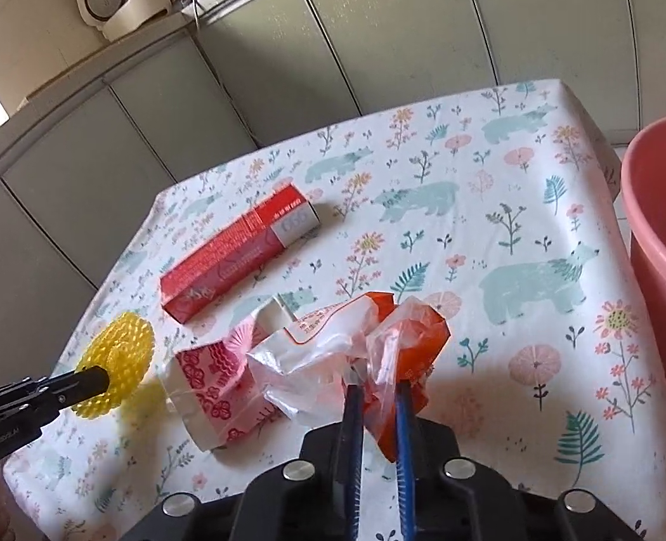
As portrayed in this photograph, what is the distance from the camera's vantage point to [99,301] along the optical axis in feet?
1.331

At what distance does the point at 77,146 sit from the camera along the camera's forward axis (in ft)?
2.335

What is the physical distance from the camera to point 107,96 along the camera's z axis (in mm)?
772

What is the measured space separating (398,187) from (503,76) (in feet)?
2.690

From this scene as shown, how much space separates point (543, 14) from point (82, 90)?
3.601 feet

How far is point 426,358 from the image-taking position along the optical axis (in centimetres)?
12.6

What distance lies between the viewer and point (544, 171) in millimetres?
228

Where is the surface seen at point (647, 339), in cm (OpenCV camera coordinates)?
(13.2, 2.8, 12.4)

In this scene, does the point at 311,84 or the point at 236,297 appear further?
the point at 311,84

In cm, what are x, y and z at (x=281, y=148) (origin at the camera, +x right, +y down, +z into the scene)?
(-6.1, -14.0, 43.0)

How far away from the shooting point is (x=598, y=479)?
0.101m

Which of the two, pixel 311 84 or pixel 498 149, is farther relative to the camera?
pixel 311 84

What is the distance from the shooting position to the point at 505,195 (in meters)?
0.235

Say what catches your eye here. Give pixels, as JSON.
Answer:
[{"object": "white rice cooker", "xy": [122, 2]}]

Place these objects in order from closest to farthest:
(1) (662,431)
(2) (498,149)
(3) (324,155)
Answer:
1. (1) (662,431)
2. (2) (498,149)
3. (3) (324,155)

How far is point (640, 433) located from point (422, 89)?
1.039m

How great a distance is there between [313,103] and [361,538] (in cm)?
114.8

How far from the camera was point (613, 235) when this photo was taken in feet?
0.545
